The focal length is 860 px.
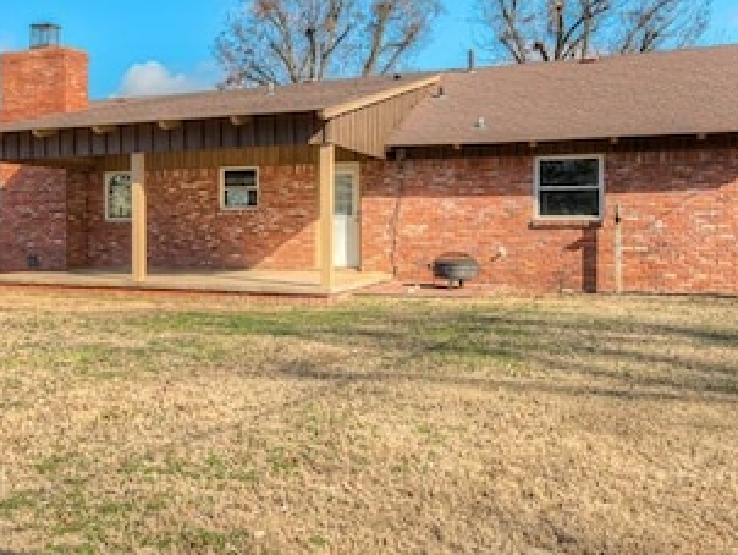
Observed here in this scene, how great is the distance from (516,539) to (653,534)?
62cm

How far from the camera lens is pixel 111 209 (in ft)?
59.9

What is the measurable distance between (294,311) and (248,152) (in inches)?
183

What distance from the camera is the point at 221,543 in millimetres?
3799

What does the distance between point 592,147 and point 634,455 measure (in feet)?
34.0

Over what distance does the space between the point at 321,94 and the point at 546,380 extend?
9.18 meters

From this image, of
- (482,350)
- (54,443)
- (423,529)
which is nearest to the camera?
(423,529)

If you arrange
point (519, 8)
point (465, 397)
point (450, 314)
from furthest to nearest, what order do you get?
point (519, 8) → point (450, 314) → point (465, 397)

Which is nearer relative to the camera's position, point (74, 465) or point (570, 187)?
point (74, 465)

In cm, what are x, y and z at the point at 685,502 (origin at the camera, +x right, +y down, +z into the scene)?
(150, 108, 459)

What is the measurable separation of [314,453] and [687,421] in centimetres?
263

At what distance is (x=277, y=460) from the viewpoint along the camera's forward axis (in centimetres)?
497

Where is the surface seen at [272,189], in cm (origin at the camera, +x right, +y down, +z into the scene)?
(-194, -175, 1686)

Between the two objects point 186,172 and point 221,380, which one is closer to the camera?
point 221,380

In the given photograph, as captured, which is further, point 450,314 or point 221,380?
point 450,314

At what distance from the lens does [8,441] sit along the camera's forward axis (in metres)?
5.19

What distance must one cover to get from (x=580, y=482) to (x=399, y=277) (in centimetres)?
1129

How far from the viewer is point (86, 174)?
18.1 metres

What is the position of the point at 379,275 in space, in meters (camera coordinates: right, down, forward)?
(0.14, -0.07, 16.04)

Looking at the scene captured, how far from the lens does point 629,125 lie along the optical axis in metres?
14.8

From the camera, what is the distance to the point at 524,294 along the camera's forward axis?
48.7 feet

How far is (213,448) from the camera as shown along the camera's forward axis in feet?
16.9

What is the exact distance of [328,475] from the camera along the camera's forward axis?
15.6 feet
